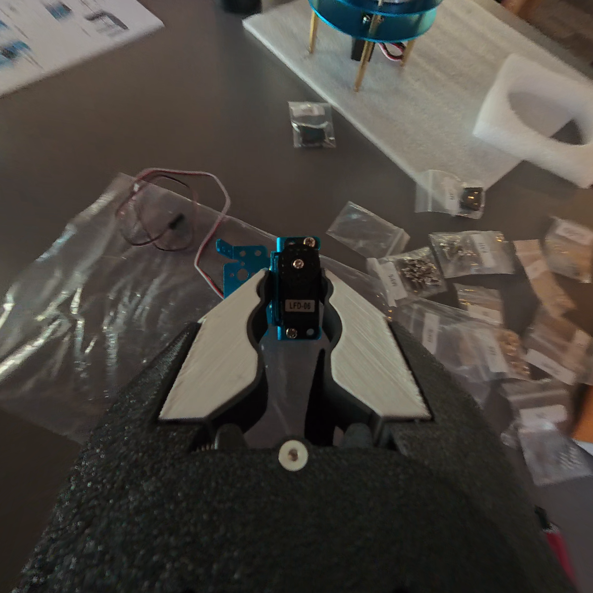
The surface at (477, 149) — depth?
Approx. 24.1 cm
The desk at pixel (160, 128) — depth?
Approx. 22.5 cm
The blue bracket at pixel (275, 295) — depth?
Approx. 13.6 cm
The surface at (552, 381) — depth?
Approx. 17.3 cm
